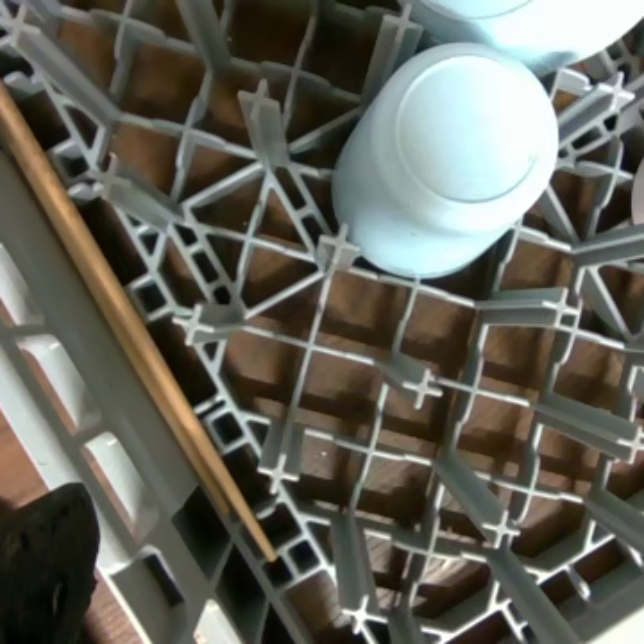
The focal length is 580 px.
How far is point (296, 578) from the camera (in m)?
0.27
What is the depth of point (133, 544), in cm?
18.0
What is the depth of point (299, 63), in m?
0.25
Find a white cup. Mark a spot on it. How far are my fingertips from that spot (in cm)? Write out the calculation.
Where the fingertips would meet: pixel (363, 532), depth ~ 9.5 cm
White cup: pixel (448, 160), depth ~ 17.0 cm
Forward = object depth - fingertip depth = 17.0 - 9.5 = 7.5 cm
Right of the fingertips ~ 2.5 cm
Down from the fingertips ~ -8.1 cm
Total distance = sqrt(forward**2 + right**2 + down**2) = sqrt(7.5**2 + 2.5**2 + (-8.1)**2) = 11.3 cm
